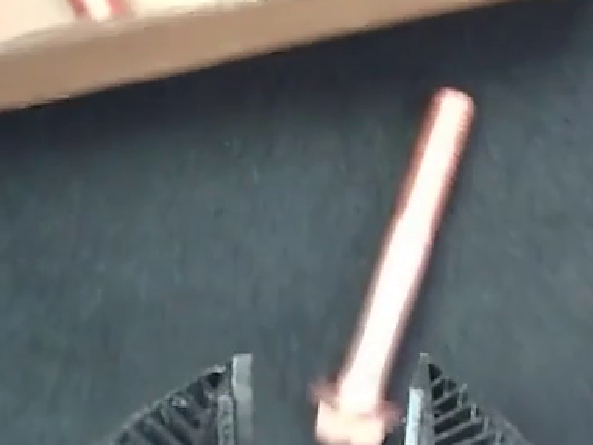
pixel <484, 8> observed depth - 0.151 metres
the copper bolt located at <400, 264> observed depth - 0.145 metres
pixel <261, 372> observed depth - 0.154 metres
